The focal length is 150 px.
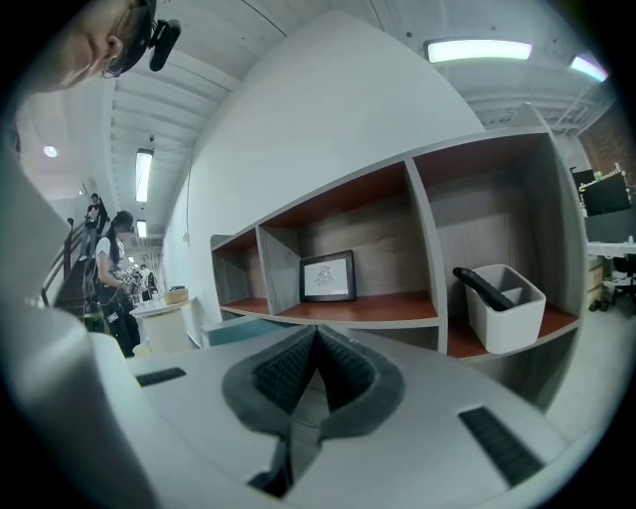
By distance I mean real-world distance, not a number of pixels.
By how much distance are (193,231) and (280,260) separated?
118.9 centimetres

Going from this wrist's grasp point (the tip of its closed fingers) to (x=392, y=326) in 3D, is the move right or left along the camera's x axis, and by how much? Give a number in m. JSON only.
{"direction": "right", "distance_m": 0.105}

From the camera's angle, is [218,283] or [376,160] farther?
[218,283]

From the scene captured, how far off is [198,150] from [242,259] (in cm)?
149.4

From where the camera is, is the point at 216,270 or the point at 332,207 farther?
the point at 216,270

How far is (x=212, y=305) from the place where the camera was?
85.8 centimetres

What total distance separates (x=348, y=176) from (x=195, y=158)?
5.956 feet

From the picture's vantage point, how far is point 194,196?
1.036m

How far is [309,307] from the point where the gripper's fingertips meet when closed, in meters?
0.224

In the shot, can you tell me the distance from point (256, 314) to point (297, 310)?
0.105 metres

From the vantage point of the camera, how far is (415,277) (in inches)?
10.46

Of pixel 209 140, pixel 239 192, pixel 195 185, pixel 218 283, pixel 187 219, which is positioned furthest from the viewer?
pixel 187 219

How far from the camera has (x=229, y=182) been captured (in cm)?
66.4

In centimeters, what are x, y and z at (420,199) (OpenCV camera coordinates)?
(12.1, -6.3, 15.2)

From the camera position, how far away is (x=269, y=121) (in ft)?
1.638

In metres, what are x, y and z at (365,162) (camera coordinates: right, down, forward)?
(0.111, -0.214, 0.317)

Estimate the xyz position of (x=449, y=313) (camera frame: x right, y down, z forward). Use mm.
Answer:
(255, 119, 224)

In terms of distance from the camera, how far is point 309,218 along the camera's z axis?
344 millimetres

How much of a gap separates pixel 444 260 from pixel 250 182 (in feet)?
2.237

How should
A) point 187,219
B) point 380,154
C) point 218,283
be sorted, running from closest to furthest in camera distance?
point 380,154 → point 218,283 → point 187,219

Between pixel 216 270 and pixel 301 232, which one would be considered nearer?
pixel 301 232

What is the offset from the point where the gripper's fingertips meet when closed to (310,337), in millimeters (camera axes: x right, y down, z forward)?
(2, 5, -12)

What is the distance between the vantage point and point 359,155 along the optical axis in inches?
12.75

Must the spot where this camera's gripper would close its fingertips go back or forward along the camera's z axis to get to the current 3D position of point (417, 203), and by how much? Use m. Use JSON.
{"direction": "forward", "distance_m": 0.057}

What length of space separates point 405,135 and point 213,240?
66.7cm

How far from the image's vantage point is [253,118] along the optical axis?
22.22 inches

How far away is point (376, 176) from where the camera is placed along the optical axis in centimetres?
19.8
